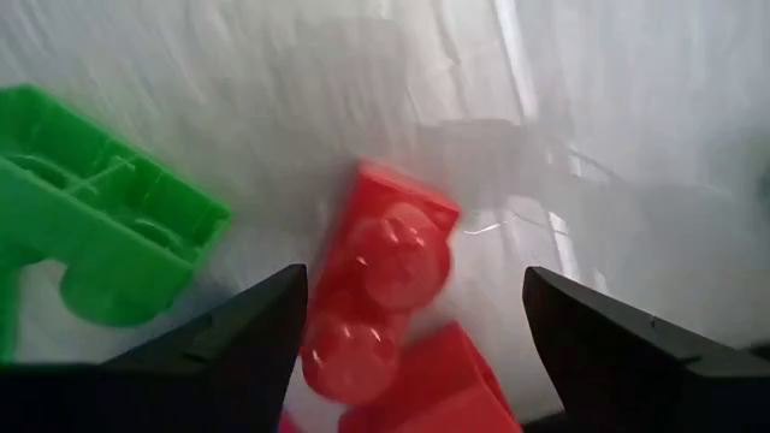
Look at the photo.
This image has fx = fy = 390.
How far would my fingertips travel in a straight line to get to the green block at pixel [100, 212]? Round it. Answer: 0.08 m
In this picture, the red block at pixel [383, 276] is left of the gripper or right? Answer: left
